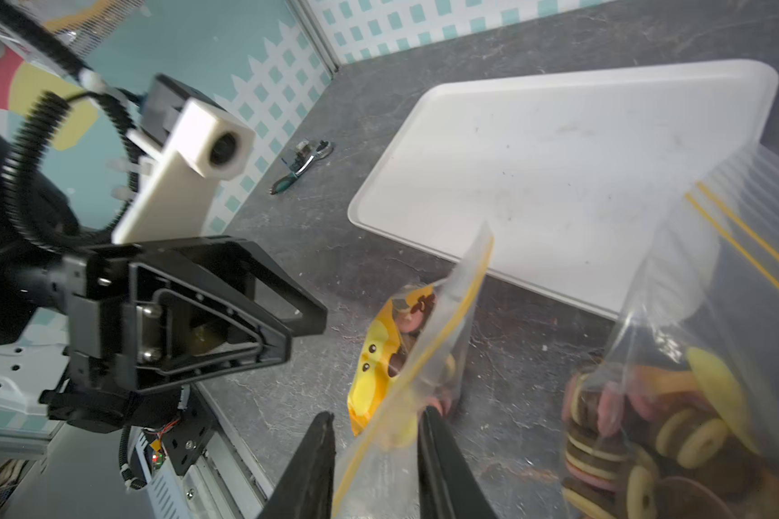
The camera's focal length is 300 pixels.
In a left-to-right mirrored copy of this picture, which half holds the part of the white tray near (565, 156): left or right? left
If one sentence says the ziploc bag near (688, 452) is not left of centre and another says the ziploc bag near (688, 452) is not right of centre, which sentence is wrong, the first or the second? the second
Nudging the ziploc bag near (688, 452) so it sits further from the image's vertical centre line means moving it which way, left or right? right
